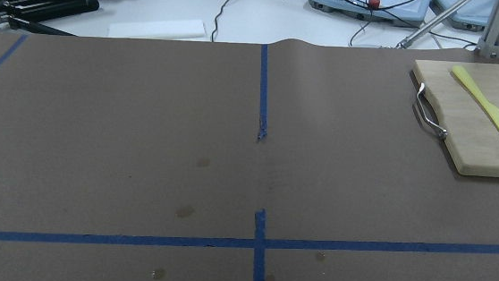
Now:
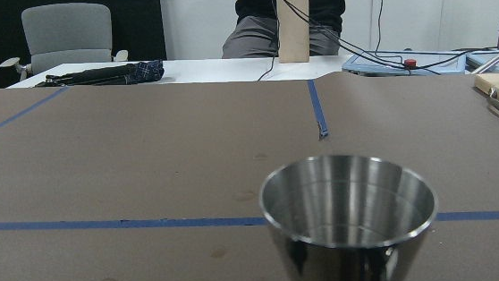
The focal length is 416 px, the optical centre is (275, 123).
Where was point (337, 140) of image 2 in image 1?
[272, 142]
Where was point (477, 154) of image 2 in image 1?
[383, 170]
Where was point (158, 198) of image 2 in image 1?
[114, 209]
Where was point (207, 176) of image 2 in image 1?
[156, 184]
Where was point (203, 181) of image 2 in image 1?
[152, 189]
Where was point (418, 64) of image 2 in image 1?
[381, 5]
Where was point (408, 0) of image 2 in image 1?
out of view
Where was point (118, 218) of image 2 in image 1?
[81, 232]
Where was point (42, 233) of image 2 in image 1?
[20, 245]
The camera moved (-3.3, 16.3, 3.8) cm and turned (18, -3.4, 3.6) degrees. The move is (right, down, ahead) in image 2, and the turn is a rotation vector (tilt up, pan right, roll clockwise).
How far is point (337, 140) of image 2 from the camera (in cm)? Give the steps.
Same point in image 1: (272, 142)
Lens distortion: small
Corrected for the turn = (272, 142) rotated by (-18, 3.4, -3.6) degrees = (303, 279)
Parallax in y = 279 - 140 = 139 px
Pixels from centre = 279 - 123 = 156 px
Depth = (focal length × move down - pixels from centre × move ahead) / parallax = (416 × 16.3 - 156 × 3.8) / 139 = (6780.8 - 592.8) / 139 = 6188 / 139 = 44.5 cm
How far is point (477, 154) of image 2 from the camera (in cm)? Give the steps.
Same point in image 1: (383, 170)
Lens distortion: small
Corrected for the turn = (383, 170) rotated by (-18, 3.4, -3.6) degrees = (428, 306)
Parallax in y = 306 - 154 = 152 px
Pixels from centre = 306 - 123 = 183 px
Depth = (focal length × move down - pixels from centre × move ahead) / parallax = (416 × 16.3 - 183 × 3.8) / 152 = (6780.8 - 695.4) / 152 = 6085.4 / 152 = 40.0 cm
